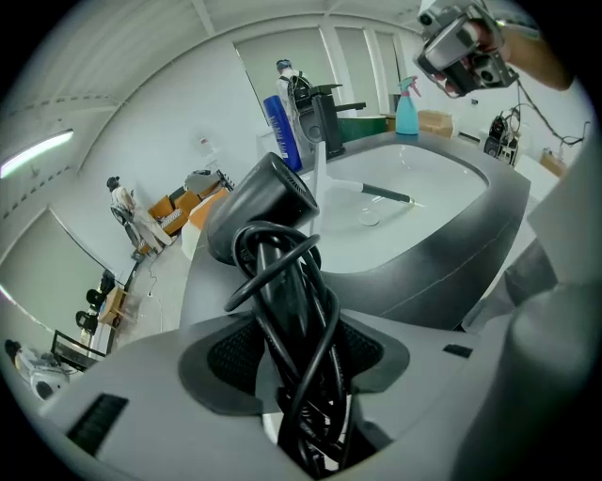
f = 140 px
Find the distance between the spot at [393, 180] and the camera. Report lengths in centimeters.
Maybe 35.3 centimeters.
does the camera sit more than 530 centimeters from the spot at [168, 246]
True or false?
false
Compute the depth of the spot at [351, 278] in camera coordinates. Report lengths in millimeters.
Roughly 130 millimeters.
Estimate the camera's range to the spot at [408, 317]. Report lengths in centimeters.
It's about 9.1 centimeters away.
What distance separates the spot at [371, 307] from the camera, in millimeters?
Close to 109 millimeters.
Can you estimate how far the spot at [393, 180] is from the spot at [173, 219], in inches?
It comes to 121.6 inches.
